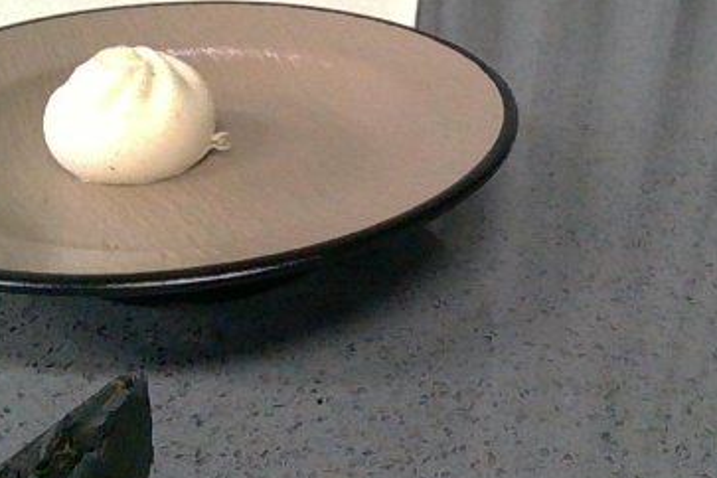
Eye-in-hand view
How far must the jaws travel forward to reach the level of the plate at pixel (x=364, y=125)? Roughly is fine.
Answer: 0.20 metres or so.
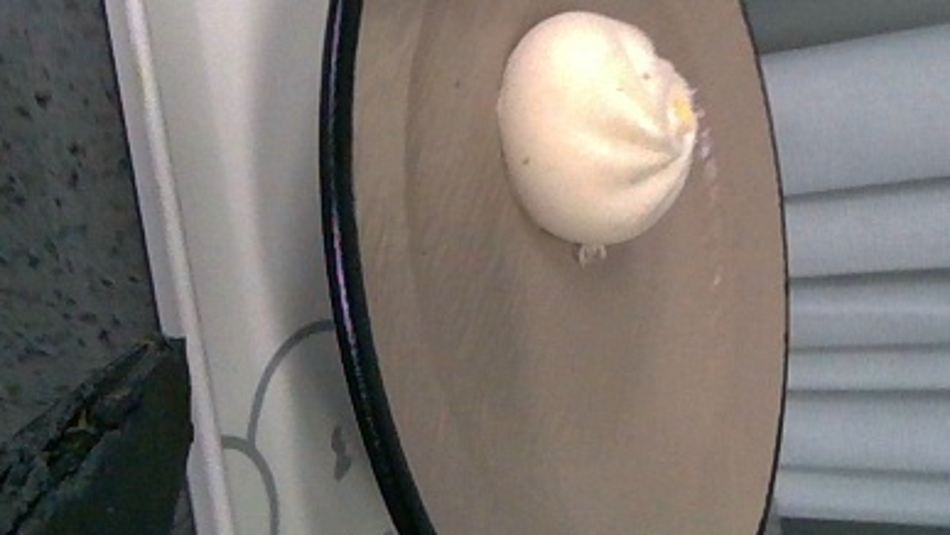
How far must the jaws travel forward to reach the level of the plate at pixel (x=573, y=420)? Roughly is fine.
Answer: 0.09 metres or so.
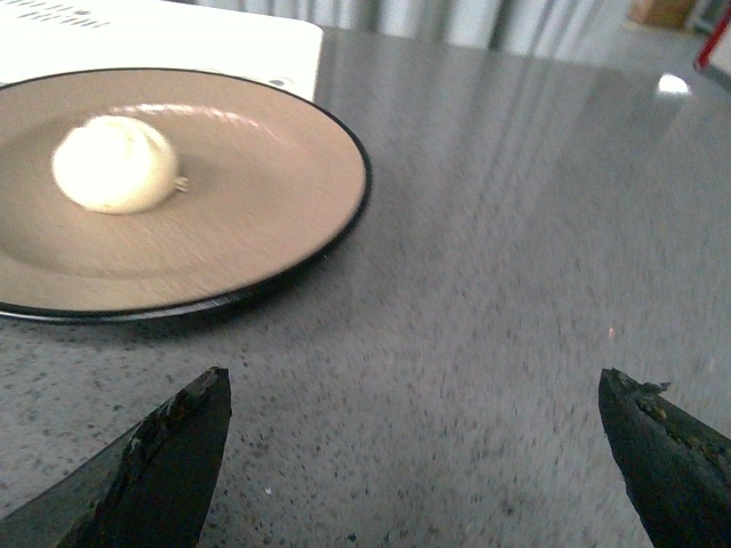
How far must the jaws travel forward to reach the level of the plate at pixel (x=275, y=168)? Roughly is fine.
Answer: 0.20 metres or so.
